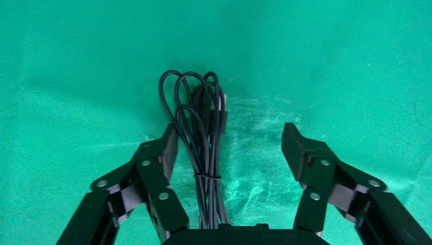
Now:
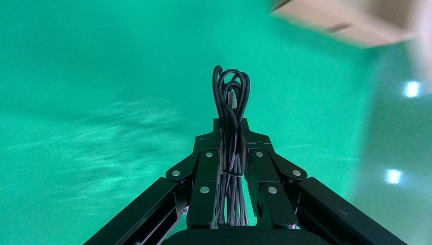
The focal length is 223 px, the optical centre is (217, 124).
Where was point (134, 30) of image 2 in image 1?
out of view
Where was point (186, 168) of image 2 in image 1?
on the gripper
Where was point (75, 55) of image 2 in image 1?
[194, 18]
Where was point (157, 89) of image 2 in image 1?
[295, 77]
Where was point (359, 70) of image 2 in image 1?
out of view
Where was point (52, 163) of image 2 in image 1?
hidden
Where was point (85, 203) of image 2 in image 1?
hidden
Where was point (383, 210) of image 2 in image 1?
out of view
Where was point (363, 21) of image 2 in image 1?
out of view
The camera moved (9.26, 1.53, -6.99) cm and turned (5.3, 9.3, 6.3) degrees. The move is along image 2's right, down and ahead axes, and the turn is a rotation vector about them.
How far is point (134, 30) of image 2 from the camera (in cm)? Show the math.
In image 1: out of view, so can't triangulate
Depth by eye ~ 22.8 cm
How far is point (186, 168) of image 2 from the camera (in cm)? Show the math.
In image 1: it moves with the camera, so can't triangulate
Depth by eye ~ 10.4 cm
